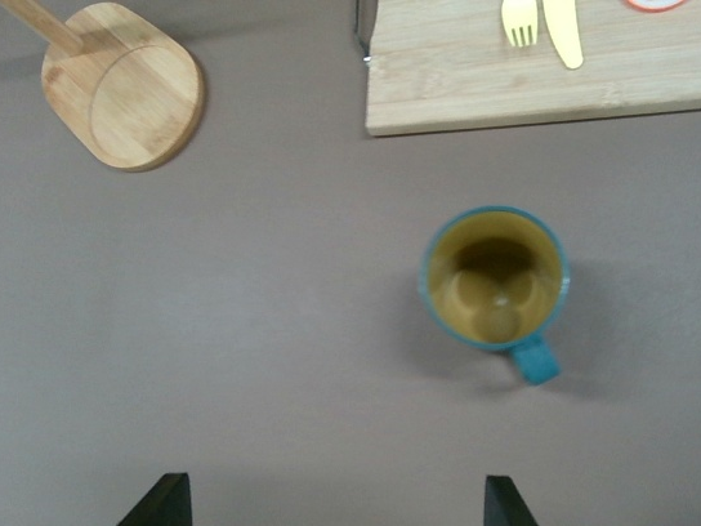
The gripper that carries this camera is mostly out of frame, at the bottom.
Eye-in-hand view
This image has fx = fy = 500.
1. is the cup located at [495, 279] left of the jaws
no
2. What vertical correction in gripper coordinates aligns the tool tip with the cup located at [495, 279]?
Move 7.0 cm up.
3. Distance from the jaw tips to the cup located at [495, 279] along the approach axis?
Close to 21.4 cm.
